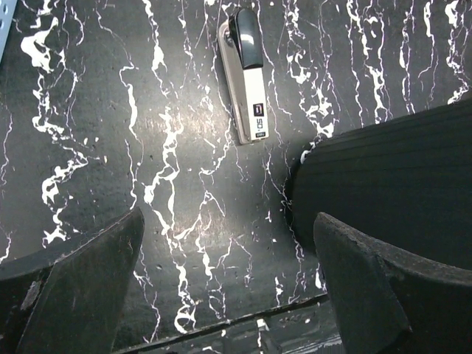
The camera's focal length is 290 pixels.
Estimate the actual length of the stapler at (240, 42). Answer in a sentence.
The estimate for the length of the stapler at (240, 42) is 139 mm.
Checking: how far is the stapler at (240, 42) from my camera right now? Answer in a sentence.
Relative to the camera, the stapler at (240, 42) sits at a depth of 312 mm.
